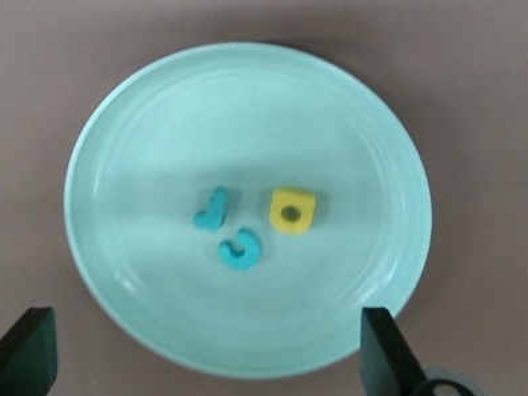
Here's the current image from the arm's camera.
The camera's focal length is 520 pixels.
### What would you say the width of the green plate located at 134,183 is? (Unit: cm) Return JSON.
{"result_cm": 19.6}

